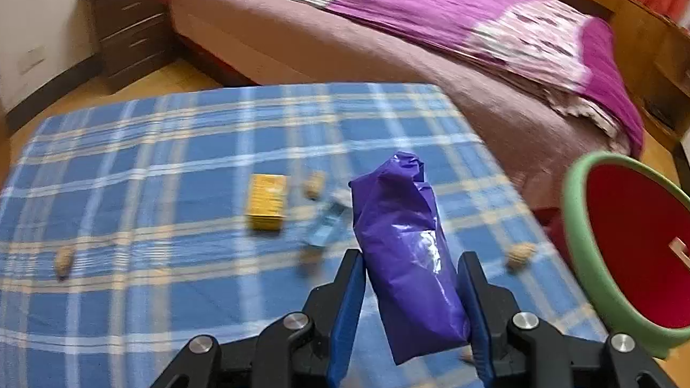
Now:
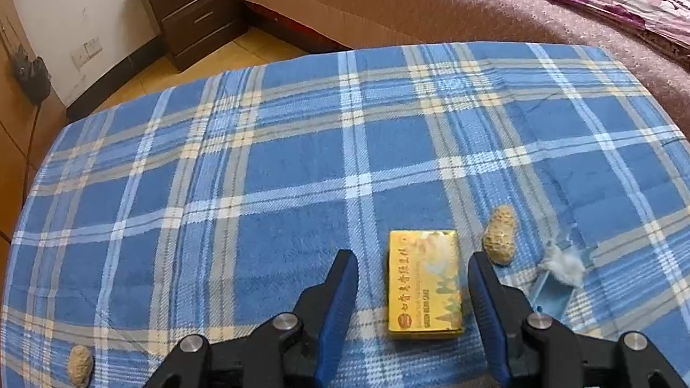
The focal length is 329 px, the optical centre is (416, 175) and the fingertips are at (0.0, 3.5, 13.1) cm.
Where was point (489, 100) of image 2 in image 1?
[328, 118]
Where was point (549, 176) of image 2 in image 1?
[352, 158]
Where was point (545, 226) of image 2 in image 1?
[341, 181]
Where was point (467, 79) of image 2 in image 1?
[318, 106]
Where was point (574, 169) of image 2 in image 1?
[373, 156]
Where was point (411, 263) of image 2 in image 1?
[260, 187]
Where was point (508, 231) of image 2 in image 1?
[319, 181]
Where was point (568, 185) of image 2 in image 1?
[366, 163]
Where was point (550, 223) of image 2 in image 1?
[345, 180]
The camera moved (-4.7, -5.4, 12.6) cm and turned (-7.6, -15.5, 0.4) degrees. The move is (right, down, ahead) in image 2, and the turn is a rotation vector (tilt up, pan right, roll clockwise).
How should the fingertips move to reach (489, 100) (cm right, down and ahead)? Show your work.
Same point in image 1: (328, 118)
Lens distortion: too large to triangulate
Depth ≈ 20.1 cm
Right of the camera ≈ 4.7 cm
Down from the camera ≈ -4.7 cm
Offset = (right, down, depth) − fingertips = (4.7, -4.7, 20.1) − (0.0, 3.5, 13.1) = (4.7, -8.2, 7.0) cm
Between the fingers? no
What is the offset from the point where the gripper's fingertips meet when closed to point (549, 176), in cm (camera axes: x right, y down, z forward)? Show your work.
Same point in image 1: (352, 158)
Lens distortion: small
With the camera's turn undone = (352, 158) rotated by (7.6, 15.5, -0.4) degrees = (441, 114)
Disparity in x = 441 − 549 = -108 px
Pixels from centre = 441 − 416 = 25 px
Depth = (focal length × move right − pixels from centre × move ahead) ÷ disparity = (329 × (-4.7) − 25 × 12.6) ÷ (-108) = (-1546.3 − 315) ÷ (-108) = -1861.3 ÷ (-108) = 17.2 cm
Right of the camera ≈ 7.4 cm
Down from the camera ≈ 0.1 cm
Offset = (right, down, depth) − fingertips = (7.4, 0.1, 17.2) − (0.0, 3.5, 13.1) = (7.4, -3.4, 4.1) cm
Between the fingers? no
